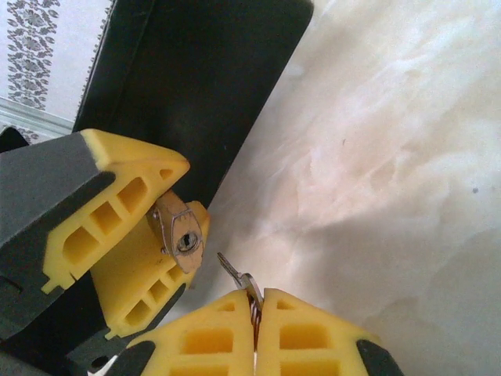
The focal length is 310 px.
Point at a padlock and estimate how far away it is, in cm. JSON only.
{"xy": [178, 235], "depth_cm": 11.3}
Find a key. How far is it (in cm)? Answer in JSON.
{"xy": [241, 278], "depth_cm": 9.6}
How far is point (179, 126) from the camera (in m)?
0.16
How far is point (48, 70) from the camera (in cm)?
61.3
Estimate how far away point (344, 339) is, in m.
0.06
